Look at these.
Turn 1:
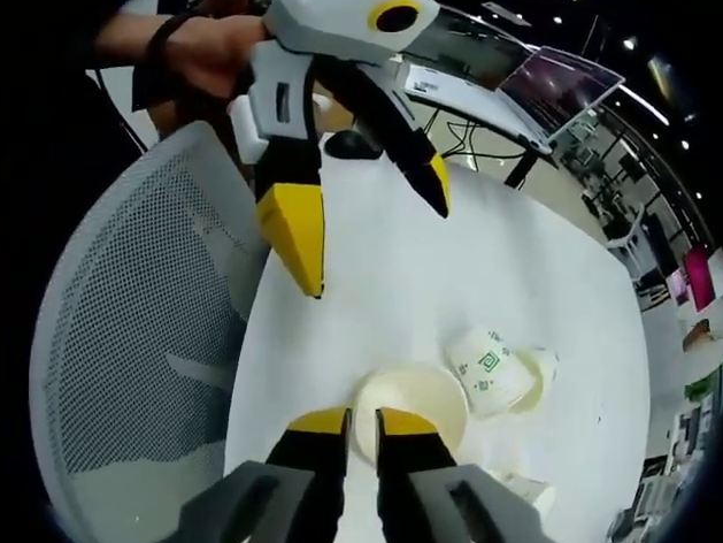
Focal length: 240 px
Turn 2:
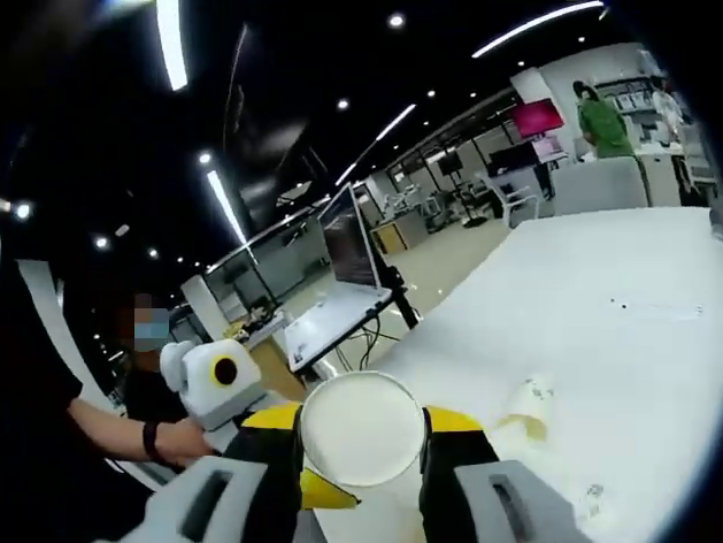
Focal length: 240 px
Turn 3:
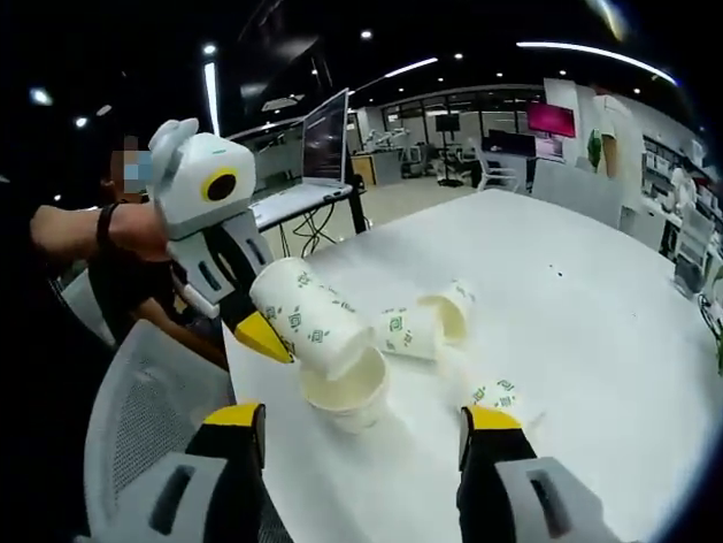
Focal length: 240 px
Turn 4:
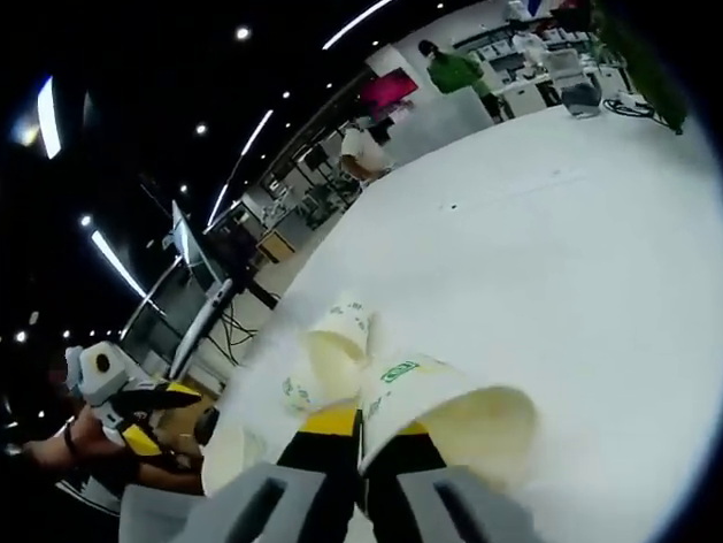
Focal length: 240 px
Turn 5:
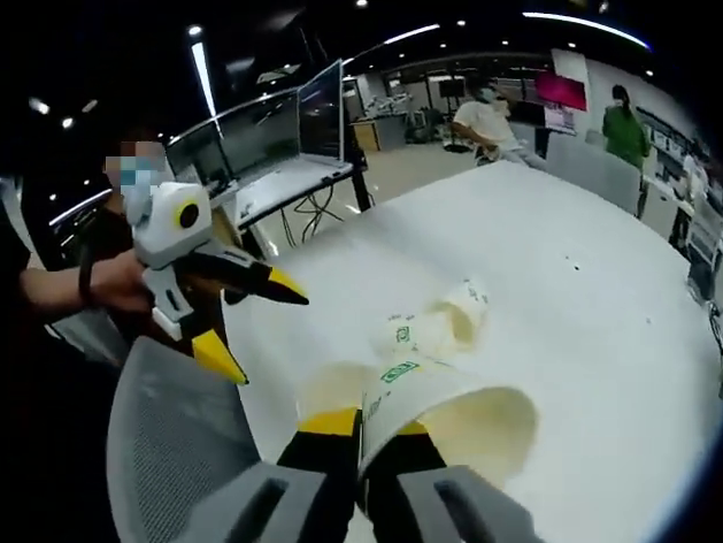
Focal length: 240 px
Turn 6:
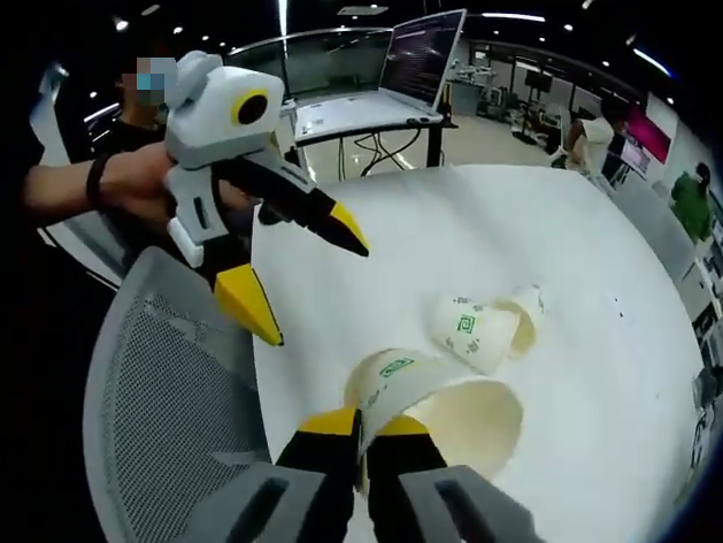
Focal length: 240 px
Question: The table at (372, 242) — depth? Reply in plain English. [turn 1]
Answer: The table at (372, 242) sits 11.9in from the camera.

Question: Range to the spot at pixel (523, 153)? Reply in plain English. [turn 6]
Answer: The range from the camera to the spot at pixel (523, 153) is 94.6in.

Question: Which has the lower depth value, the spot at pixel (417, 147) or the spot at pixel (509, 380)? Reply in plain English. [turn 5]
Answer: Of the spot at pixel (417, 147) and the spot at pixel (509, 380), the shallower in depth is the spot at pixel (509, 380).

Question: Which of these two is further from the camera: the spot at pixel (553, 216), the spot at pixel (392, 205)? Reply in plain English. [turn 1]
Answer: Seen from the camera, of the spot at pixel (553, 216) and the spot at pixel (392, 205) the further one is the spot at pixel (553, 216).

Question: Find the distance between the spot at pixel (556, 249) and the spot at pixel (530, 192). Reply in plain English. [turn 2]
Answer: The straight-line distance between the spot at pixel (556, 249) and the spot at pixel (530, 192) is 60.0in.

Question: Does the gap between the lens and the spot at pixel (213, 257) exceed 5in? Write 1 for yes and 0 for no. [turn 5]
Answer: 1

